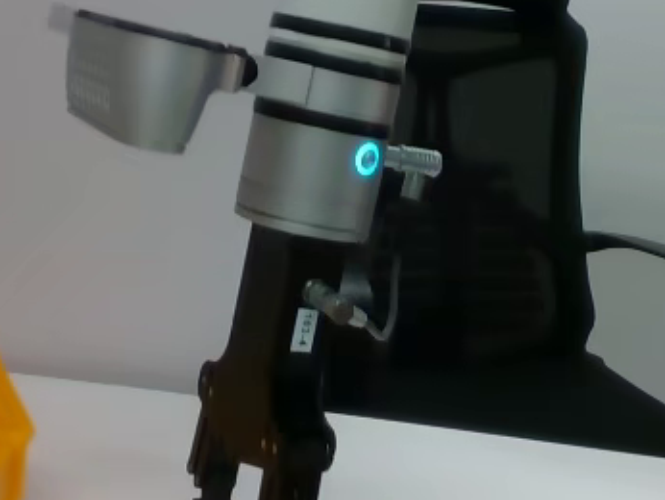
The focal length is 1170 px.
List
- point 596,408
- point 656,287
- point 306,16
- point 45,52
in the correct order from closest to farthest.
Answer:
point 306,16, point 45,52, point 596,408, point 656,287

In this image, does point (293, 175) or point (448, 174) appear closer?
point (293, 175)

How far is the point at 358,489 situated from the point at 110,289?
0.888 ft

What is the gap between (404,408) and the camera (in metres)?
1.676

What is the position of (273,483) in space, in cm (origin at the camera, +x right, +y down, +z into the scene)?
(-2.5, 9.9, 50.5)

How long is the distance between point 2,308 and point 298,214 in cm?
46.3

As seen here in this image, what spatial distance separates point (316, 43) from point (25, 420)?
0.256 meters

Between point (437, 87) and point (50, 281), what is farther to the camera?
point (437, 87)

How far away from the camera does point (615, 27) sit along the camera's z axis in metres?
2.533

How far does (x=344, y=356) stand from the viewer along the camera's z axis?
150.1 cm

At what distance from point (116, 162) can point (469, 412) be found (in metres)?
0.937

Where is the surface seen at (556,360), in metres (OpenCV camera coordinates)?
(0.364, 0.179, 1.920)

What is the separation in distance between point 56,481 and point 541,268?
1308mm

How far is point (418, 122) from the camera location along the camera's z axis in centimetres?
188.8

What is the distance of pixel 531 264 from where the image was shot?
6.235ft

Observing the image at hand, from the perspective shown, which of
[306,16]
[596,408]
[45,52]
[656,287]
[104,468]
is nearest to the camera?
[306,16]

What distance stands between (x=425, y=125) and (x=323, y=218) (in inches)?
55.50

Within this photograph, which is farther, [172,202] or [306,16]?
[172,202]

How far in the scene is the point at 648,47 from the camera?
8.323ft

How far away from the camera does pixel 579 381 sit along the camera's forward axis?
1.822m

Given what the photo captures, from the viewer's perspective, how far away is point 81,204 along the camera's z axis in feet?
2.850

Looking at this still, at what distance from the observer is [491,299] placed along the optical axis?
6.216 feet

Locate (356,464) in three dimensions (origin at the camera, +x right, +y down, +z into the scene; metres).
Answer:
(0.015, 0.135, 0.753)
